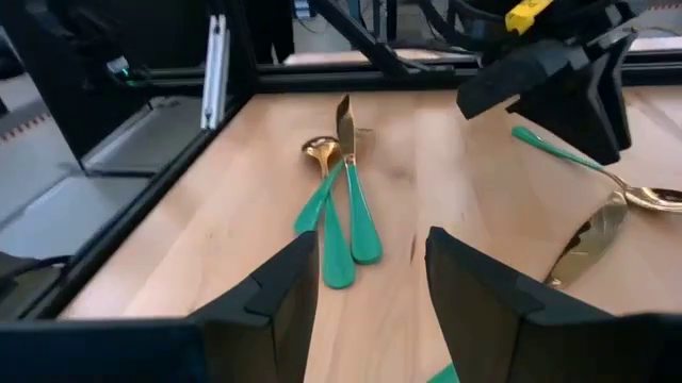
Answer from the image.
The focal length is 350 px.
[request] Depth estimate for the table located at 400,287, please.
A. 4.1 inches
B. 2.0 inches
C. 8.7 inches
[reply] C
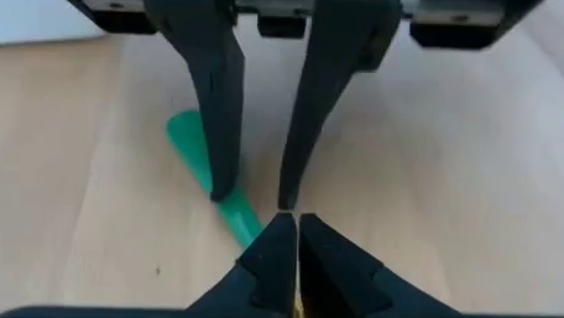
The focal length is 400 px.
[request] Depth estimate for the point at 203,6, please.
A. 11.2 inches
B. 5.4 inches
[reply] B
